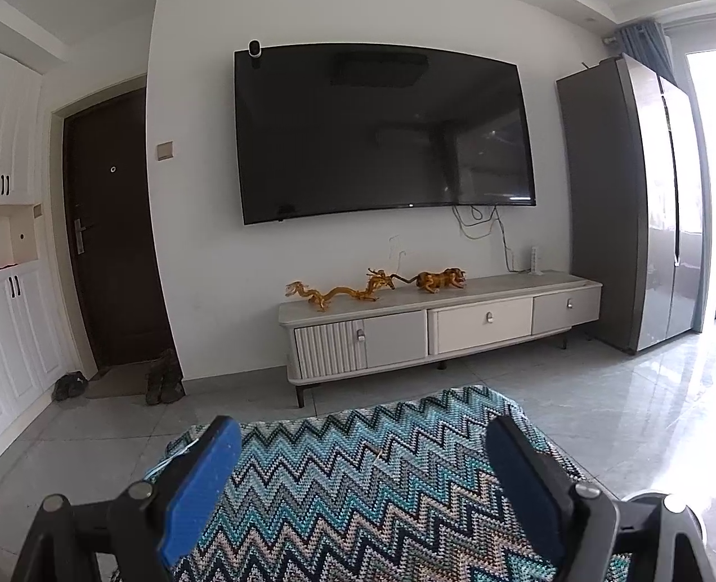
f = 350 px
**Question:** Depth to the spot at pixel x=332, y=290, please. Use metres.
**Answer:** Roughly 1.63 metres

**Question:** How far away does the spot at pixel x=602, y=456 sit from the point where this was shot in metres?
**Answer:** Roughly 0.89 metres

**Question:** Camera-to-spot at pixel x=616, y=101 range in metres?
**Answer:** Roughly 1.33 metres

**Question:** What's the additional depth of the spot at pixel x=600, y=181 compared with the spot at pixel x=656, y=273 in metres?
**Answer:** Roughly 0.22 metres

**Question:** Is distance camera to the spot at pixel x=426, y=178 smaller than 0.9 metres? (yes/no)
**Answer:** No

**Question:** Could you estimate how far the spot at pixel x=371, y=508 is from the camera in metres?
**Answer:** Roughly 0.36 metres

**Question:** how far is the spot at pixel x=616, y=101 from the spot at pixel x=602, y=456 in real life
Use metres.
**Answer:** Roughly 1.83 metres

